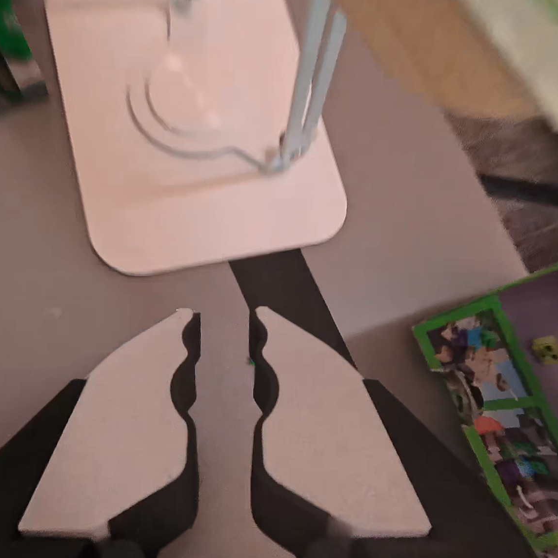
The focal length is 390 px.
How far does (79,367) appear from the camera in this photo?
0.21 metres

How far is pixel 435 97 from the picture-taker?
0.362 feet

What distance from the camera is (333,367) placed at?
100 millimetres

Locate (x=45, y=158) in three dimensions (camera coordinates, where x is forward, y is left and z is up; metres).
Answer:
(0.245, 0.150, 0.074)

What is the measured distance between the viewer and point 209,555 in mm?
188

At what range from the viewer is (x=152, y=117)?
10.41 inches

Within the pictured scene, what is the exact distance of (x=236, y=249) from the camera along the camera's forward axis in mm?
252

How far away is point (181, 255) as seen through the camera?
0.24m

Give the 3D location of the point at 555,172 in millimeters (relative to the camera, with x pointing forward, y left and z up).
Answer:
(1386, -812, 290)

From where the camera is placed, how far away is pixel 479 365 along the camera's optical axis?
227mm

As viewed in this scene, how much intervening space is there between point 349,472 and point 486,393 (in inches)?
7.40

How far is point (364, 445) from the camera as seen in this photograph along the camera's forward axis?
0.08 metres

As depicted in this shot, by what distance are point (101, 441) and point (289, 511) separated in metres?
0.04

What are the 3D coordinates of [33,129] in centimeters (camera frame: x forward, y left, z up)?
(25.0, 16.0, 9.3)

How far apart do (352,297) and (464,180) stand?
12.8 centimetres
